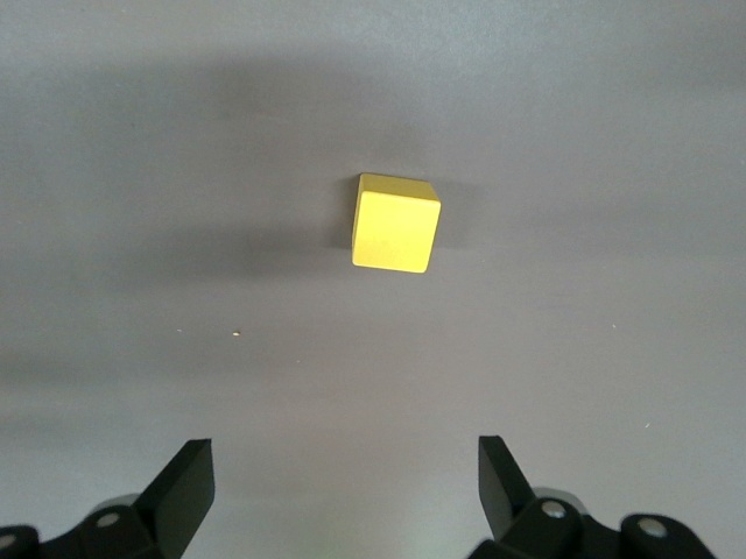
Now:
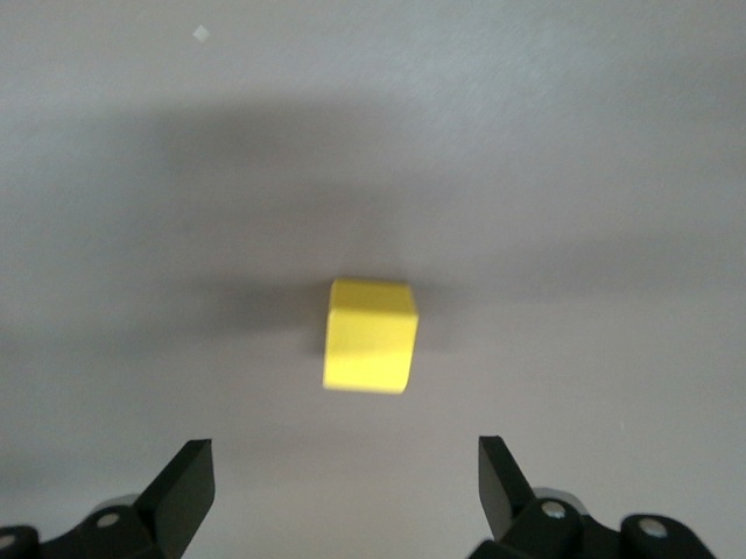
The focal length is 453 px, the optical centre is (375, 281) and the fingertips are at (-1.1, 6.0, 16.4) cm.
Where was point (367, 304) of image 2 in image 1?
[394, 191]
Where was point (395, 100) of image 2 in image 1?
out of view
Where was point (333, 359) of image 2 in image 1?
[361, 237]
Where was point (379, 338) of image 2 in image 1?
[404, 221]
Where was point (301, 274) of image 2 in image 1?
[331, 167]
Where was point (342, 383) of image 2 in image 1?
[367, 262]
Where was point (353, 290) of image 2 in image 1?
[381, 180]
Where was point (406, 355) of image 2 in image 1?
[428, 238]
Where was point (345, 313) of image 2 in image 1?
[374, 196]
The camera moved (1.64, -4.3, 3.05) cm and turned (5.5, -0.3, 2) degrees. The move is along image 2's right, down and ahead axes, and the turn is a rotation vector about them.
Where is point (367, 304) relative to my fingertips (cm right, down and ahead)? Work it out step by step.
In image 1: (394, 191)
Lens distortion: small
Corrected for the turn = (394, 191) rotated by (-5.5, 0.3, -2) degrees = (394, 235)
Parallax in y = 235 - 304 = -69 px
Pixels from centre = 235 - 281 = -46 px
Depth = (focal length * move down - pixels from centre * move ahead) / parallax = (453 * (-4.3) - (-46) * 3.05) / (-69) = (-1947.9 - (-140.3)) / (-69) = -1807.6 / (-69) = 26.2 cm
Right of the camera = (x - centre x) * depth / focal length = (367 - 375) * 26.2 / 453 = -0.5 cm
Down from the camera = (y - centre y) * depth / focal length = (304 - 281) * 26.2 / 453 = 1.3 cm
From the fingertips = (right, down, depth) - fingertips = (-0.5, 1.3, 26.2) - (-1.1, 6.0, 16.4) = (0.6, -4.7, 9.8) cm
Between the fingers? no
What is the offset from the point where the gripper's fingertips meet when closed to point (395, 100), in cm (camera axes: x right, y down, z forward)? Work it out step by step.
In image 1: out of view, so can't triangulate
Estimated depth ≈ 25.3 cm
Right of the camera = (x - centre x) * depth / focal length = (395 - 375) * 25.3 / 453 = 1.1 cm
Down from the camera = (y - centre y) * depth / focal length = (100 - 281) * 25.3 / 453 = -10.1 cm
From the fingertips = (right, down, depth) - fingertips = (1.1, -10.1, 25.3) - (-1.1, 6.0, 16.4) = (2.2, -16.1, 8.9) cm
Between the fingers? no
